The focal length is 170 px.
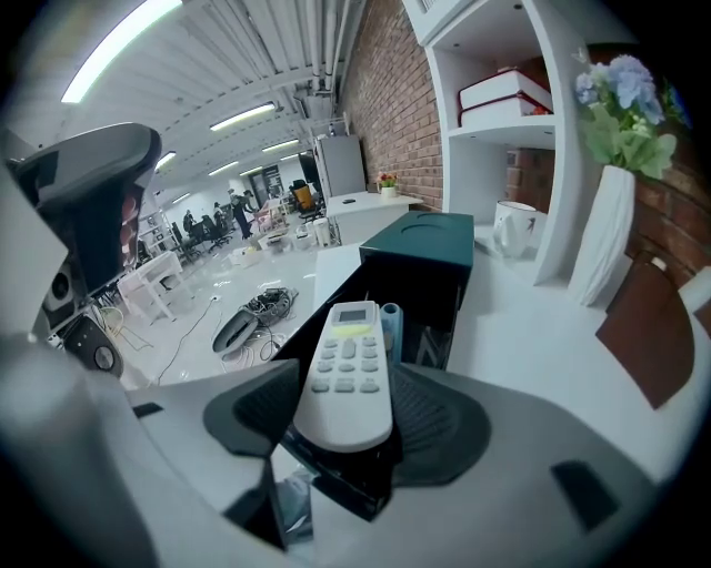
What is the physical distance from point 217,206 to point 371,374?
4812 mm

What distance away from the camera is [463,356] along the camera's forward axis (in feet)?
0.465

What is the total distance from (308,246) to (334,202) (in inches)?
54.80

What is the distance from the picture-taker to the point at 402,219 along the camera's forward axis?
1.057 ft

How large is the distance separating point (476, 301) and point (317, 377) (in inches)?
8.90

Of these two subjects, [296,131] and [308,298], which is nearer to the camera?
[308,298]

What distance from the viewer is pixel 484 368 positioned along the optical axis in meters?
0.125

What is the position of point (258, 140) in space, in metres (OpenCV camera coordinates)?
(-2.002, -3.326, 2.940)

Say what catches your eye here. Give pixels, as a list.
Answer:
- pale blue cylinder (390, 323)

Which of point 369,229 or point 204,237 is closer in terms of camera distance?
point 369,229

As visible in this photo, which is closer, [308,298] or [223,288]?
[308,298]

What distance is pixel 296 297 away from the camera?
1615 mm

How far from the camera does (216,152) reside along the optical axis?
2812 mm

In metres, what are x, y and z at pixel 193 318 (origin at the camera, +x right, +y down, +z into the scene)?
(-1.788, 0.433, 1.572)

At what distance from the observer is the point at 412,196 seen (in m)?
1.101

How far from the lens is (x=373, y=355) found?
9.9 cm

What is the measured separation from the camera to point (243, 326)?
126.5cm

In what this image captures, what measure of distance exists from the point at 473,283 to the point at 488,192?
0.337 meters
